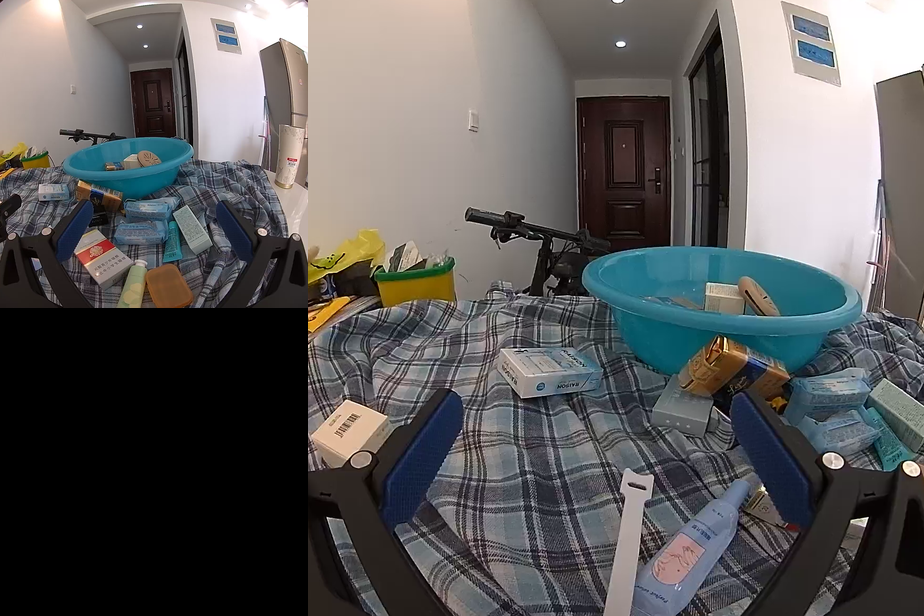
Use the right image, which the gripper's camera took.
Of the yellow-green bin near (416, 284) and the white box near (351, 429), which one is farther from the camera?
Answer: The yellow-green bin
What's the physical length of the RAISON box near (551, 371) (meters)?
Answer: 0.097 m
